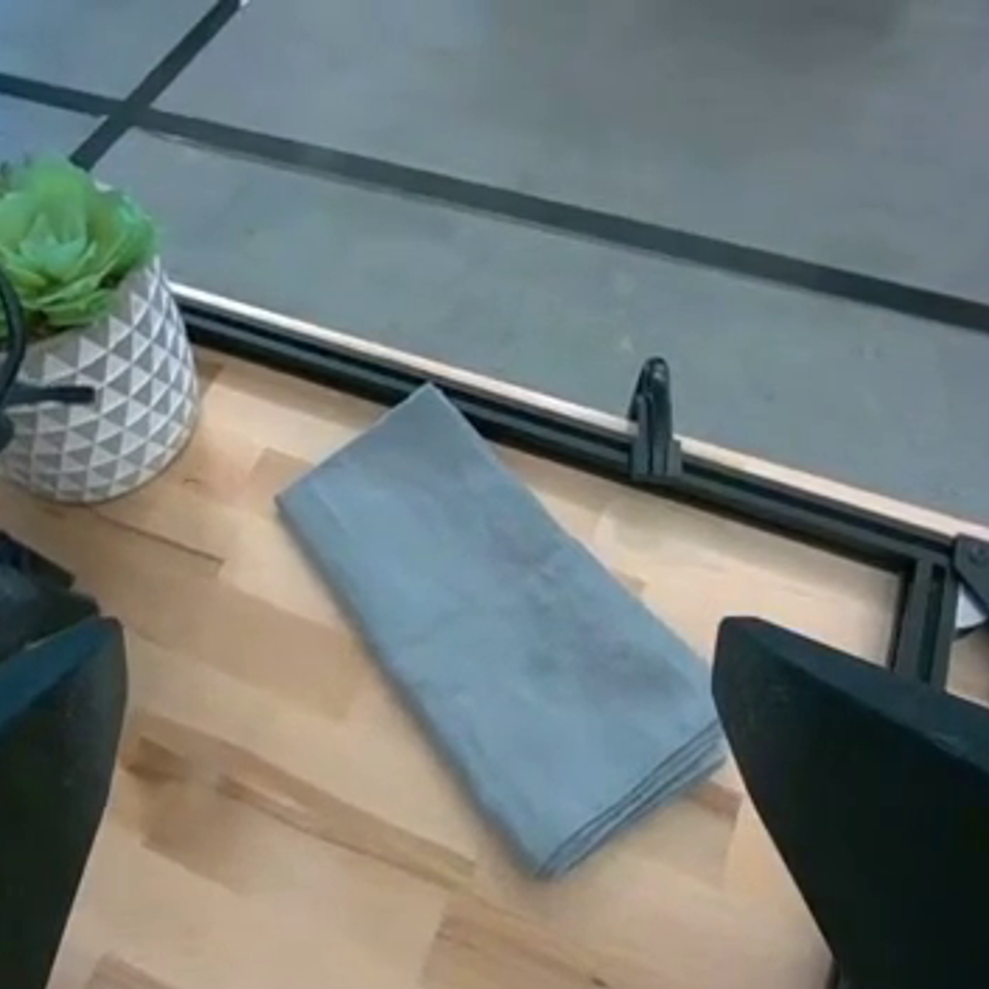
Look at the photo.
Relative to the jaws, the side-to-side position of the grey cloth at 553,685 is 8.0cm right.
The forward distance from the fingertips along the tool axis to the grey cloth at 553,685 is 28.4cm.
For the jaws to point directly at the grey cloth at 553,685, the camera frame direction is down.
